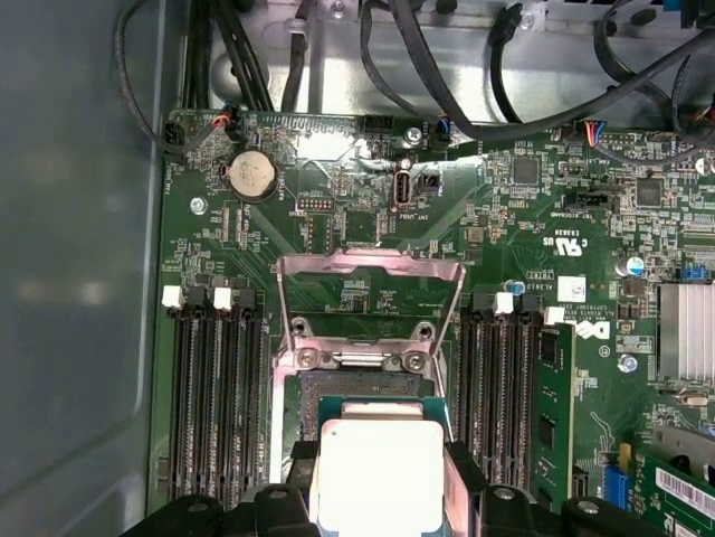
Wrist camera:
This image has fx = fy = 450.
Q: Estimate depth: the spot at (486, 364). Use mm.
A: 193 millimetres
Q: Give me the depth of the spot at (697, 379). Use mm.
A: 198 millimetres
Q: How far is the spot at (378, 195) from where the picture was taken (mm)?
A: 198 millimetres
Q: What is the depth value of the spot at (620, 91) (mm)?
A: 188 millimetres
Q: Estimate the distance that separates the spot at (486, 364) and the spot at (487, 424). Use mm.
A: 26 millimetres
